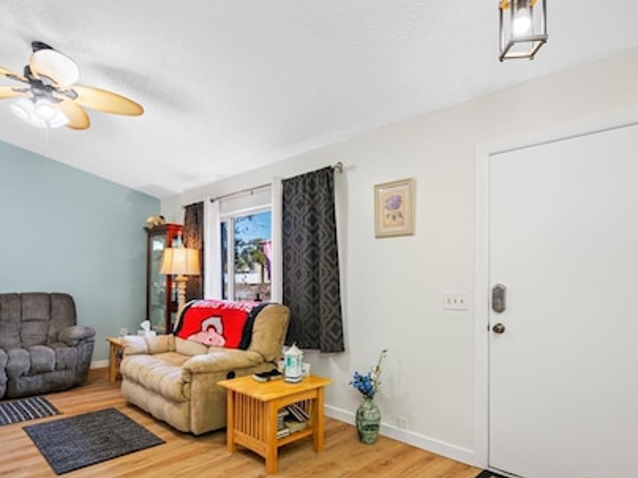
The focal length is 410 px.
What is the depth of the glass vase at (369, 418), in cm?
285.9
